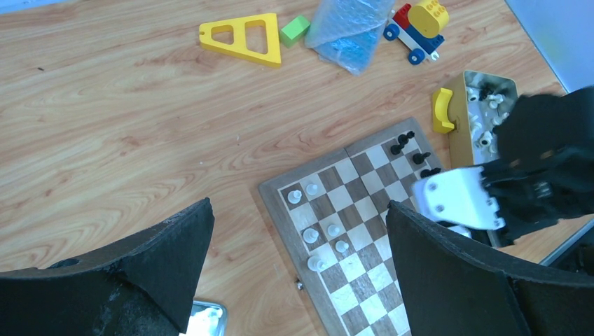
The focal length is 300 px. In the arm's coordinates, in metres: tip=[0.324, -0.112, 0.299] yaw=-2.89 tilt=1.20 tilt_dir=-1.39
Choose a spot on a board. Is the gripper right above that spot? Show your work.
Board: at (363, 176)
Going straight down, the gripper lands at: (259, 244)
Error right in the picture: about 0.148 m
Error up in the picture: about 0.099 m
Picture right, in the arm's axes = (cos(yaw), sin(yaw)) = (cos(-2.89), sin(-2.89)) = (-0.969, -0.249)
Picture up, in the arm's axes = (-sin(yaw), cos(yaw)) = (0.249, -0.969)
Move = error right * picture right + error up * picture up = 0.148 * (-0.969, -0.249) + 0.099 * (0.249, -0.969) = (-0.119, -0.133) m
Goal = tip + move = (0.324, -0.112) + (-0.119, -0.133) = (0.205, -0.245) m
Distance to move = sqrt((-0.119)^2 + (-0.133)^2) = 0.178 m
Lined up (within 0.02 m)? 0.178 >= 0.02, so no
